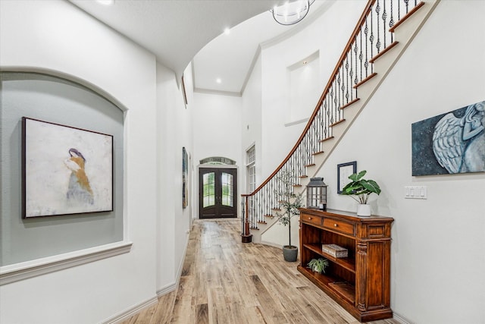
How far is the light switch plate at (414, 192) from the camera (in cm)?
205.1
